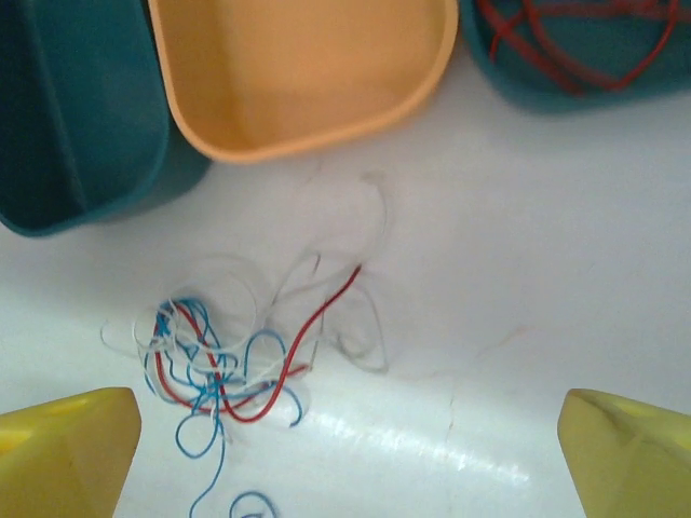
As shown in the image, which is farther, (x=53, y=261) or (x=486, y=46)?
(x=53, y=261)

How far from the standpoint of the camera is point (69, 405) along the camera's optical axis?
3.20 inches

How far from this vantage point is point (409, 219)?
0.888ft

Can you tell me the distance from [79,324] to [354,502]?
0.885 feet

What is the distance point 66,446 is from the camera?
72 mm

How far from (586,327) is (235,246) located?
0.769 feet

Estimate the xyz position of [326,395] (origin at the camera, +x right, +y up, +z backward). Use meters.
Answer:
(-0.012, -0.096, -0.297)

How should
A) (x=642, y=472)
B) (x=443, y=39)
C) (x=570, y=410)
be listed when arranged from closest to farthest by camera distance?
(x=642, y=472), (x=570, y=410), (x=443, y=39)

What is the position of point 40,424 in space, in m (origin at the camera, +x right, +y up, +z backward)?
(-0.053, -0.029, -0.073)

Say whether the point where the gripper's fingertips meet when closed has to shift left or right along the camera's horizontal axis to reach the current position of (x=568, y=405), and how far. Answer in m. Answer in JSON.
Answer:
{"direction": "right", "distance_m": 0.047}

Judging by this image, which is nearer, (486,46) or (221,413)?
(486,46)

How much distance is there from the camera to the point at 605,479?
79 mm

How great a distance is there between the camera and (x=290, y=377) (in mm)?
304

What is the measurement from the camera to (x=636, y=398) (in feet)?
0.784

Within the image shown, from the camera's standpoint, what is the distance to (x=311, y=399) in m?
0.301

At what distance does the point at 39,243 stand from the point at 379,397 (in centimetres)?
32.2

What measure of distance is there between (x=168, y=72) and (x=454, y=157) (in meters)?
0.174

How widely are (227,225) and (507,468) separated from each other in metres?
0.249

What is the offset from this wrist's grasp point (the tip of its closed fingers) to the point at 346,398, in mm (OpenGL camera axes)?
(0, -63, -199)

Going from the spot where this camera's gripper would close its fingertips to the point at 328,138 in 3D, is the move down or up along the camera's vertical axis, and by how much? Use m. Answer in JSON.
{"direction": "up", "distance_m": 0.095}

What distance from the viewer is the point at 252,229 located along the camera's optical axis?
305mm

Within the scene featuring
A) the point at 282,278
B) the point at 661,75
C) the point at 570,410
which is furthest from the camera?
the point at 282,278

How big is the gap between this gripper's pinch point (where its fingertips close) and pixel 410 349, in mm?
189

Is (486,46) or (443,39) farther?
(486,46)

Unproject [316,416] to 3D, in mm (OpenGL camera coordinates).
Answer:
(-19, -111, -300)

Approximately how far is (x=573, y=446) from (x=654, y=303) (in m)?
0.190

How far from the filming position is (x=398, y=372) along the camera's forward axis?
280 mm
